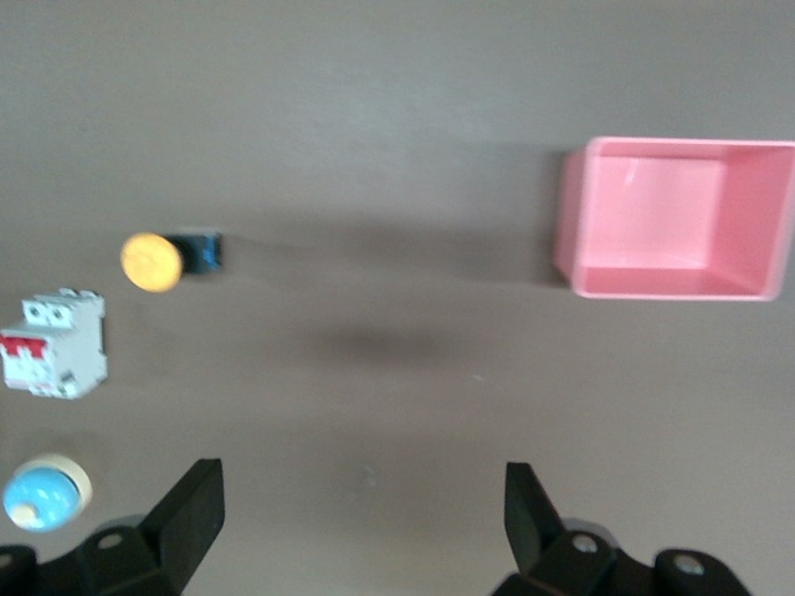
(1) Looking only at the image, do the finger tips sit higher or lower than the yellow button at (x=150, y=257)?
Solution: lower
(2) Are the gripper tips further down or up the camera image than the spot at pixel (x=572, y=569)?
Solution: up
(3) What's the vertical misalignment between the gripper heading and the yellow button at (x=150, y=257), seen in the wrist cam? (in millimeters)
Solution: up by 70 millimeters
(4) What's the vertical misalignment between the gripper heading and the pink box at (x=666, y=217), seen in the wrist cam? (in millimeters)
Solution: up by 100 millimeters
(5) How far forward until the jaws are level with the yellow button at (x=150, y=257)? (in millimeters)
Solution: 163 millimeters
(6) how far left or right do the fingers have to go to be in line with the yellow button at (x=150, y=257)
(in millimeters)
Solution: left by 153 millimeters
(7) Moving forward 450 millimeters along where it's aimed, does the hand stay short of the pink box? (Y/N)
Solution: N
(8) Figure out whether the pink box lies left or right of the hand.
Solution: right
